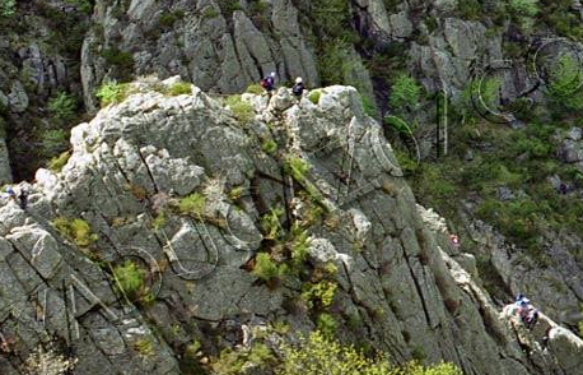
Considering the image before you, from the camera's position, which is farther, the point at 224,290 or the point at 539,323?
the point at 539,323

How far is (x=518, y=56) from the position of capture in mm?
75040

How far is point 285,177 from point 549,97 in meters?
51.9

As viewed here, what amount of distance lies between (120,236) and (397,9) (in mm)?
55266

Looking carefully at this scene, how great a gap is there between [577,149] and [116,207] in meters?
55.6

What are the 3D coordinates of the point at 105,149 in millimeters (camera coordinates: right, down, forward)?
(-7757, -1562, 28773)

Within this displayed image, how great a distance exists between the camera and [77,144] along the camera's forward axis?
97.1 ft

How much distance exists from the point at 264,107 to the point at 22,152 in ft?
104

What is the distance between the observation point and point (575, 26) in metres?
77.8

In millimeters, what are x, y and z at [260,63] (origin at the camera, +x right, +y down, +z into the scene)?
(-2857, -11446, 63138)

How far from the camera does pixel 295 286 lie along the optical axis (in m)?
28.4

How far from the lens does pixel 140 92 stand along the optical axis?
31.6 m

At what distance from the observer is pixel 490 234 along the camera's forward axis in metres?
64.2

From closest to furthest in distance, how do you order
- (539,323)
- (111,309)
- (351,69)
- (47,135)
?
(111,309) < (539,323) < (47,135) < (351,69)

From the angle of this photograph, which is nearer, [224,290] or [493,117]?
[224,290]

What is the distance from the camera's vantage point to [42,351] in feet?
79.4

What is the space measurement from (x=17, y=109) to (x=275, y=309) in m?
41.3

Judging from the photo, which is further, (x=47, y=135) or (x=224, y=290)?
(x=47, y=135)

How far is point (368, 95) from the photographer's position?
70698 millimetres

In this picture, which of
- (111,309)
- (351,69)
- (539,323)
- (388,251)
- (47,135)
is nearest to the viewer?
(111,309)

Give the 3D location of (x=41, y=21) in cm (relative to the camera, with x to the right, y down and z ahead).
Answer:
(-2367, -1574, 6588)

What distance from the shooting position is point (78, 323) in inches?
986

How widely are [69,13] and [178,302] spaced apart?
158 ft
